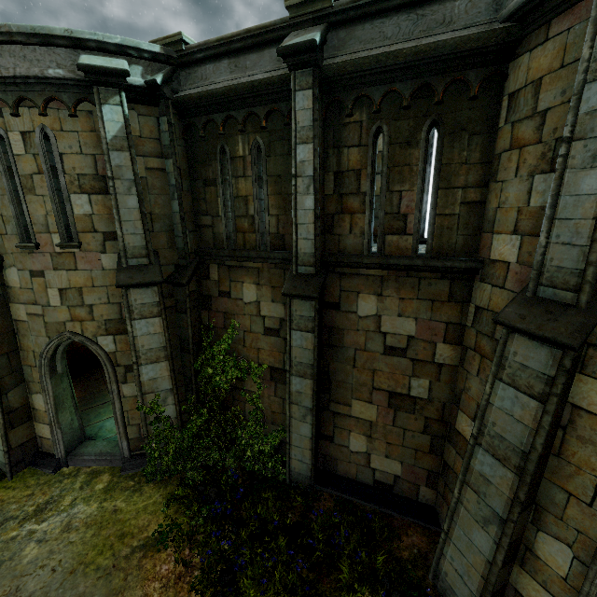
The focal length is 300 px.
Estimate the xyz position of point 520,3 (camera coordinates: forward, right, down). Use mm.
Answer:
(4137, 3083, -4091)

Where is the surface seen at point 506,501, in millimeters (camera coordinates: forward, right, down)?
(4422, 3075, 3005)

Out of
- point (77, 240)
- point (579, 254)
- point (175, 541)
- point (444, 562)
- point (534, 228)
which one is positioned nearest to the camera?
point (579, 254)

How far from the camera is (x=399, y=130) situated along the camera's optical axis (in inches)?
222

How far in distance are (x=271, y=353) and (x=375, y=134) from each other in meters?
5.54

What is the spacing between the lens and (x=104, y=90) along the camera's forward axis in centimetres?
631

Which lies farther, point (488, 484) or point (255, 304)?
point (255, 304)

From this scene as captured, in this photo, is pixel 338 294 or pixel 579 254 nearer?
pixel 579 254

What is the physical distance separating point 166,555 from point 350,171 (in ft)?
29.0

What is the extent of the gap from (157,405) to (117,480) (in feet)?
8.39

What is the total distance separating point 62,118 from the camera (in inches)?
256

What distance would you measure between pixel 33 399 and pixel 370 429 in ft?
30.5

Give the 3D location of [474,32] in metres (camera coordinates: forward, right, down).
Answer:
(4.63, 2.73, -4.13)

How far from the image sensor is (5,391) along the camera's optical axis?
312 inches

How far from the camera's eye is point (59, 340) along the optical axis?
25.4 feet

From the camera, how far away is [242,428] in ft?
27.0

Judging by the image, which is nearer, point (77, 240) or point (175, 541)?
point (175, 541)

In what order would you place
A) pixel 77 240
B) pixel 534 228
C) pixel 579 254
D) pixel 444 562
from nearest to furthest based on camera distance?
pixel 579 254, pixel 534 228, pixel 444 562, pixel 77 240

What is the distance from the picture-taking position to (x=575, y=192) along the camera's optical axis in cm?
367

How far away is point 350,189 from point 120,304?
6355 mm

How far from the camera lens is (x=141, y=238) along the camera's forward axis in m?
7.29

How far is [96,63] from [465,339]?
9.14 m

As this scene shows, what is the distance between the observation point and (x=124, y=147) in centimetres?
670
